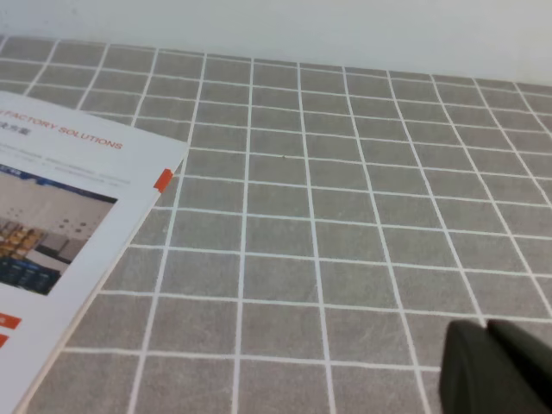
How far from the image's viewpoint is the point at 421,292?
305mm

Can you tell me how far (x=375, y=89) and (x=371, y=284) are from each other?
0.804ft

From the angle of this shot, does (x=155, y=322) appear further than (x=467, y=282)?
No

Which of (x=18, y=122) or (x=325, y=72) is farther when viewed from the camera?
(x=325, y=72)

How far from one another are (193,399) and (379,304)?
0.382ft

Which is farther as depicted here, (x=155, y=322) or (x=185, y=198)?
(x=185, y=198)

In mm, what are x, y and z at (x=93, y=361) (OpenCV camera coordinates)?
(-80, 65, 244)

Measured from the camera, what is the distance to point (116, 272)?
0.934 ft

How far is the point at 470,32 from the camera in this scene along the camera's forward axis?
495 mm

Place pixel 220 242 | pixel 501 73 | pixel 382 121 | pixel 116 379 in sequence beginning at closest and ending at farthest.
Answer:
pixel 116 379
pixel 220 242
pixel 382 121
pixel 501 73

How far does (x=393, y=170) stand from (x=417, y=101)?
0.387ft

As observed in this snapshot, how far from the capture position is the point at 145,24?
0.47 metres

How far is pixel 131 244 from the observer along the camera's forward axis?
0.30 meters

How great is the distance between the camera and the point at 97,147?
1.190ft

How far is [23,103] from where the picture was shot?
0.39 meters

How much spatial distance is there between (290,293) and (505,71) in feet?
1.24

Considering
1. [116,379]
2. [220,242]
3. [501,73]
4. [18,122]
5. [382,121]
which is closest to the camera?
[116,379]

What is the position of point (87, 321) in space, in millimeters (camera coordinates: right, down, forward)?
(-88, 49, 260)

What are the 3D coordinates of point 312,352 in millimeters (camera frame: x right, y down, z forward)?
(23, 66, 264)

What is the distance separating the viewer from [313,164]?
1.265 feet

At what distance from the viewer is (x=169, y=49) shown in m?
0.48

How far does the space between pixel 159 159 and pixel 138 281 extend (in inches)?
4.35

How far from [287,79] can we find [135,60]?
0.13 meters
